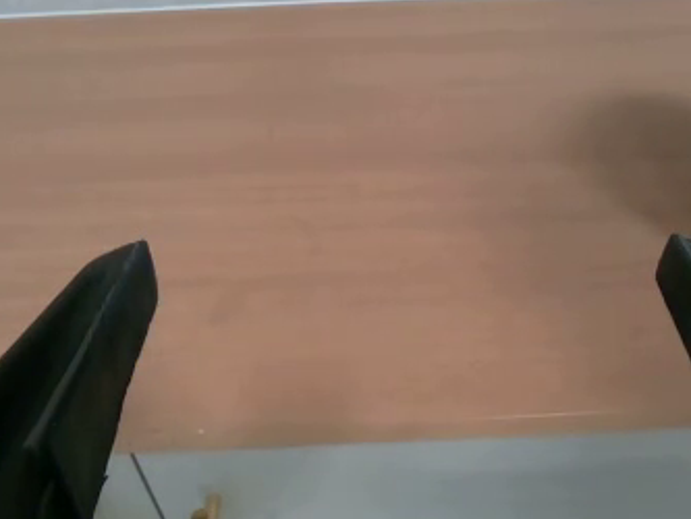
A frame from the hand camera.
* **nearer of pixel (567, 366) and pixel (266, 210):** pixel (567, 366)
* **larger camera distance pixel (160, 405) or pixel (633, 513):** pixel (633, 513)
* **depth of pixel (233, 405) (mm):** 377
